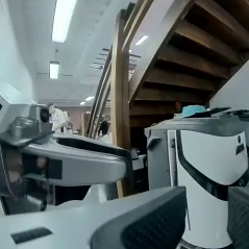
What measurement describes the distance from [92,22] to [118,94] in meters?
1.463

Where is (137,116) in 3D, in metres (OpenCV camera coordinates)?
(0.156, -0.107, 2.100)

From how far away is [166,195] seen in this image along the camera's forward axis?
0.094 m

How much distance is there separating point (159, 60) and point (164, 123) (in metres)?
0.637

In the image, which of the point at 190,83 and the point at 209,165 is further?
the point at 190,83

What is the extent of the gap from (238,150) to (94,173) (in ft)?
3.098

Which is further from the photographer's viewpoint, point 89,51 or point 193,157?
point 89,51

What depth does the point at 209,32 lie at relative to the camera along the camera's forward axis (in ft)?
4.100

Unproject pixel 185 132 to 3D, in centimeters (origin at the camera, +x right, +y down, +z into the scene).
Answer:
(34.6, 5.3, 86.9)

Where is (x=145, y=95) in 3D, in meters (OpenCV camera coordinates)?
(0.220, -0.326, 1.777)

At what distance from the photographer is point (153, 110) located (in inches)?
81.52

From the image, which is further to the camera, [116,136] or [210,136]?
[116,136]

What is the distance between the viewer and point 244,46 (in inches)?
52.85

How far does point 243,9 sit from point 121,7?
1402mm

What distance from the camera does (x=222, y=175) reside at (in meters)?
0.738

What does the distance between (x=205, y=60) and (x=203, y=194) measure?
1.485 m

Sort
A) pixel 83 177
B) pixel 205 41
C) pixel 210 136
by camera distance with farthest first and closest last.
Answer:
1. pixel 205 41
2. pixel 210 136
3. pixel 83 177

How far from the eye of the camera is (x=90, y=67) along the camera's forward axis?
157.31 inches

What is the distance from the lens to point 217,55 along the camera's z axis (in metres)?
1.441

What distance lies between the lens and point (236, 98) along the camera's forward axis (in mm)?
1692

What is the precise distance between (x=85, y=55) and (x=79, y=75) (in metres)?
1.293

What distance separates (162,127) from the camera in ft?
3.470

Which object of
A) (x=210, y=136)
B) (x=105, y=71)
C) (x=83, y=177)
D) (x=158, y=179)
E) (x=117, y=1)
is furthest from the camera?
(x=105, y=71)
